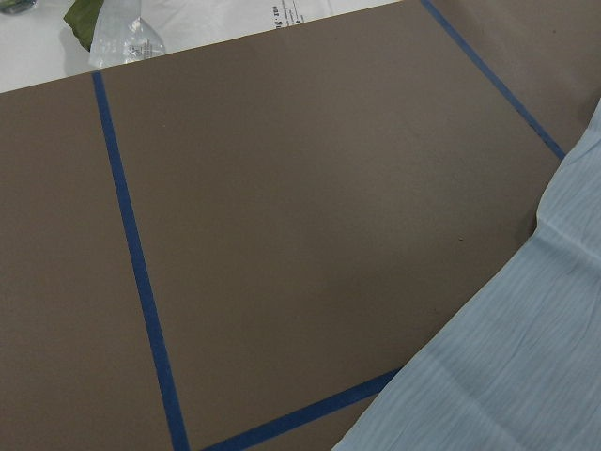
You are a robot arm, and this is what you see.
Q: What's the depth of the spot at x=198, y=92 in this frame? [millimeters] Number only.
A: 451
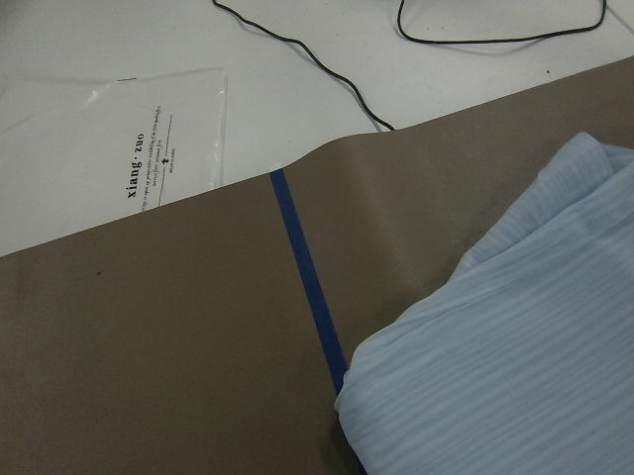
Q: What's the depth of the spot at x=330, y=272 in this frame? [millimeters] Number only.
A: 286
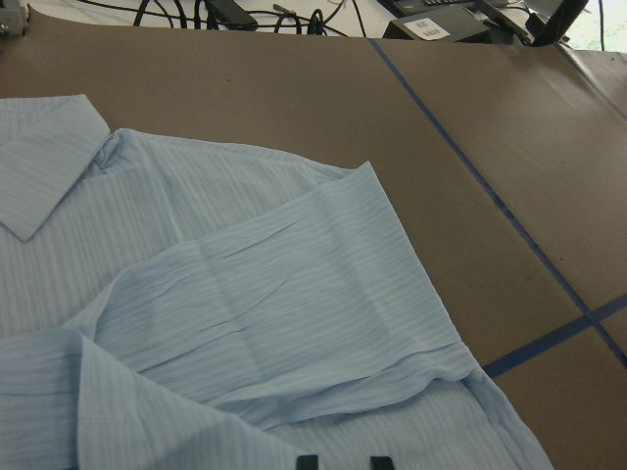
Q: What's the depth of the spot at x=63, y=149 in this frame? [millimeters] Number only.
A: 304
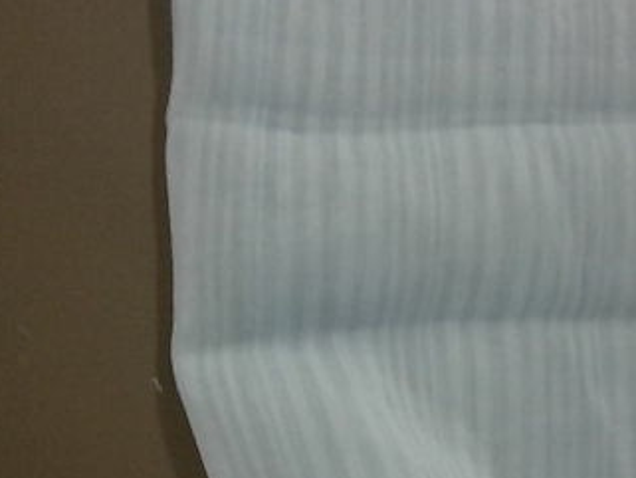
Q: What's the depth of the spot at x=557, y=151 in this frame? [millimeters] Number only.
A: 185
